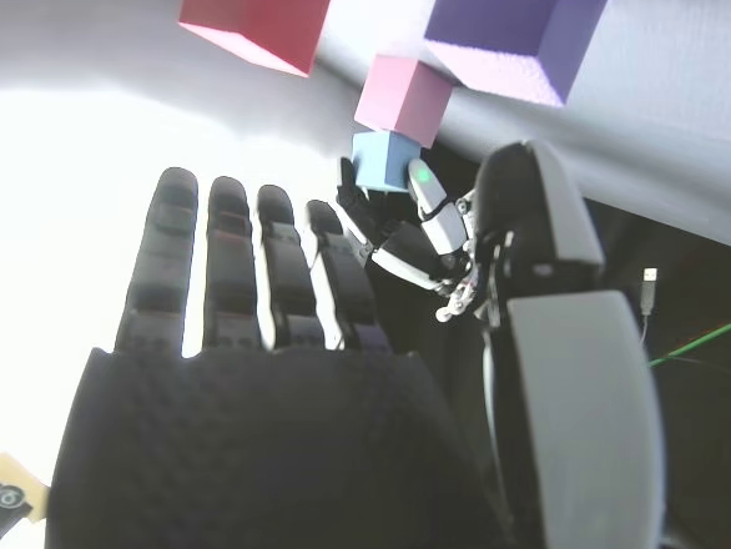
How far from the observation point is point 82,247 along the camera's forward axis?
1.310 ft

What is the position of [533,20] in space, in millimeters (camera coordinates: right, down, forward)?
(56, -85, 135)

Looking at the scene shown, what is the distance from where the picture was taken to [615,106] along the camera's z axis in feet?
0.959

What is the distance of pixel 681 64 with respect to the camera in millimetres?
199

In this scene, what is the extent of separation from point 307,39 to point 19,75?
0.869ft

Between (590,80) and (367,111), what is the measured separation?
20.8 cm

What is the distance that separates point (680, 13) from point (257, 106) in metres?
0.440

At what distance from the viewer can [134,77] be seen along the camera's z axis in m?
0.386

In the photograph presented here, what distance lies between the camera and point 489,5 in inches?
5.64

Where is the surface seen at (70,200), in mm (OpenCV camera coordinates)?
(-288, -73, 378)

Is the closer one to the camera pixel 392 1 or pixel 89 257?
pixel 392 1

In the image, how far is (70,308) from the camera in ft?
1.331

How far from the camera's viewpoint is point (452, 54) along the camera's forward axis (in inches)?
6.43

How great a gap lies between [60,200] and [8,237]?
0.056 m

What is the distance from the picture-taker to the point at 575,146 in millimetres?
456

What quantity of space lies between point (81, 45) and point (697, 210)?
704mm

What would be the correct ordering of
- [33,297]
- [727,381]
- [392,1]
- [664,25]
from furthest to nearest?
[727,381] > [33,297] > [392,1] > [664,25]

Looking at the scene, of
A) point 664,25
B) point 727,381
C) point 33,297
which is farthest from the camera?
point 727,381

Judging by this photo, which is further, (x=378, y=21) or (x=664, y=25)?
(x=378, y=21)

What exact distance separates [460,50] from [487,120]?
0.381 metres

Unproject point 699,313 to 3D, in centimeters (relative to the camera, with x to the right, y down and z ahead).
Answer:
(57.4, 6.6, 65.8)

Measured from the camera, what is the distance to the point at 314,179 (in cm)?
60.8
